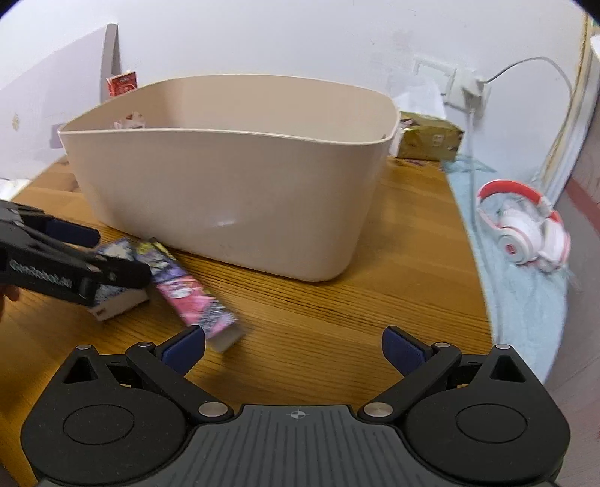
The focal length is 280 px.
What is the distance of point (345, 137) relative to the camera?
0.29m

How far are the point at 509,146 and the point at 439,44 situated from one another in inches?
10.85

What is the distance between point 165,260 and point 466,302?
0.812 ft

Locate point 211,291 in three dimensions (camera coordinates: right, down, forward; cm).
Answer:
(-6.6, 2.1, 20.4)

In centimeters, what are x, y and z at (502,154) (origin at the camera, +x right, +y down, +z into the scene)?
(46.9, -25.0, 48.3)

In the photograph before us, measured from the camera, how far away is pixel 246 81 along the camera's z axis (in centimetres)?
28.0

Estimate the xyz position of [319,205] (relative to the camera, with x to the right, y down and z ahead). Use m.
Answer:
(0.011, -0.031, 0.149)

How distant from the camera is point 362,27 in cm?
39.7

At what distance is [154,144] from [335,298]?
163 mm

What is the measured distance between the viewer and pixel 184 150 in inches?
5.36

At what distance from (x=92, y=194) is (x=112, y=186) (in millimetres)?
50

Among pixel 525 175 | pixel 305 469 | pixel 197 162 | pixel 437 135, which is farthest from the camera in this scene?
pixel 525 175

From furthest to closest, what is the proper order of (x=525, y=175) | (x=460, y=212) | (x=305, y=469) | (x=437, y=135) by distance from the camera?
(x=525, y=175) > (x=437, y=135) > (x=460, y=212) > (x=305, y=469)

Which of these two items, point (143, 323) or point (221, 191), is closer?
point (221, 191)

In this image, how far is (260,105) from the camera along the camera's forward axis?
0.30 m

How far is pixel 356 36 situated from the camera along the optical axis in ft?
1.37

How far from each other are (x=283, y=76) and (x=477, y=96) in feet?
1.27

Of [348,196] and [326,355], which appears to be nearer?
[348,196]

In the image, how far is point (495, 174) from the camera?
1.657 feet

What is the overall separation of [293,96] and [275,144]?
0.673ft

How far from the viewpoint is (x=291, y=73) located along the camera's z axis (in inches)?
20.01

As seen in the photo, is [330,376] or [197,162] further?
[330,376]

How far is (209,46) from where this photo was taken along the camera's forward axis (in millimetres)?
486
